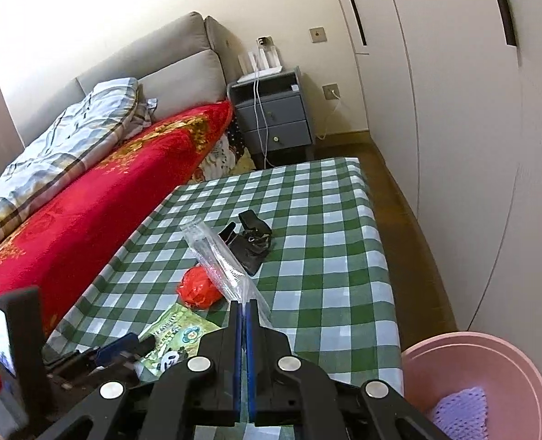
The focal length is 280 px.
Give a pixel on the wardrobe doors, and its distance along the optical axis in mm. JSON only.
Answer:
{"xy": [471, 125], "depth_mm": 353}

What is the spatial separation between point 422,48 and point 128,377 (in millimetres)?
705

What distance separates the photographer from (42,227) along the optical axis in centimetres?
45.8

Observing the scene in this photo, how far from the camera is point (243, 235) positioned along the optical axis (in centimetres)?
42.2

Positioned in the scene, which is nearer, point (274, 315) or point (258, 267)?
point (274, 315)

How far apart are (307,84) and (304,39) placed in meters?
0.269

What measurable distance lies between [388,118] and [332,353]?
3.147 feet

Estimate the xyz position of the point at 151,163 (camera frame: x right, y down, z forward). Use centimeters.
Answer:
(-31.8, -15.8, 70.0)

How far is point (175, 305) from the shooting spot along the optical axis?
36.6cm

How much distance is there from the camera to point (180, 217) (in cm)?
60.0

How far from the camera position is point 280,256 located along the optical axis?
0.406m

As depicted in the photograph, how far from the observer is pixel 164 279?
0.426 metres

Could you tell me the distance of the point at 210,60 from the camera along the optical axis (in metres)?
1.220

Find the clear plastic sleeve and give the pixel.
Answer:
(216, 257)

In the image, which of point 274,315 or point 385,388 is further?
point 274,315

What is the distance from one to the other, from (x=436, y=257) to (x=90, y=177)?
0.999 metres

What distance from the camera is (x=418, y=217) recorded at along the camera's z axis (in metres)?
0.795

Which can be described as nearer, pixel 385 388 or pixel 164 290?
pixel 385 388

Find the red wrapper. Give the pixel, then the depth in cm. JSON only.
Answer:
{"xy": [200, 289], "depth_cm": 34.4}

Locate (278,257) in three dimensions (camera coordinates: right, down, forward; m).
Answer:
(0.011, 0.054, 0.405)
